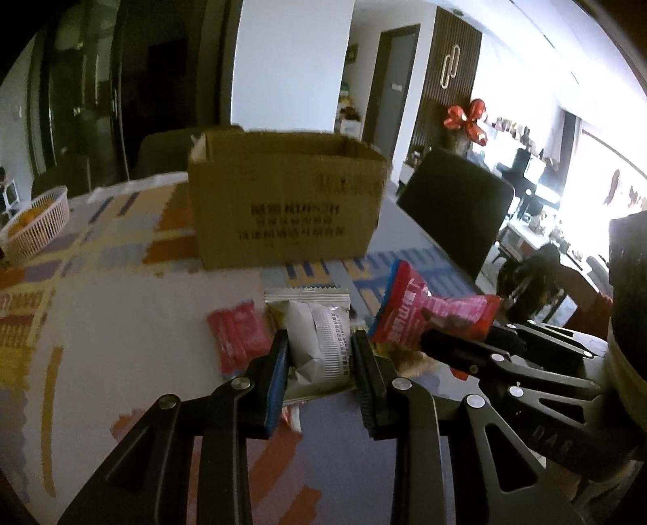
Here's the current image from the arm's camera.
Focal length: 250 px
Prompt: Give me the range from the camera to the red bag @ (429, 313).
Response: 14.2 centimeters.

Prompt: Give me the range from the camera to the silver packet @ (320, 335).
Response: 11.0 centimeters.

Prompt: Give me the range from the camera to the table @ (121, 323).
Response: 22.2 centimeters.

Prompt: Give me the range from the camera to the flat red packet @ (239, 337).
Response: 22.6 centimeters.

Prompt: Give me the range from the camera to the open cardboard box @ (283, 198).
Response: 26.1 centimeters.

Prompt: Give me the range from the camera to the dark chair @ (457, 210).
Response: 68.8 centimeters.

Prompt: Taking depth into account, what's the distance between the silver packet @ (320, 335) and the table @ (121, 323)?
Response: 26.3 centimeters.

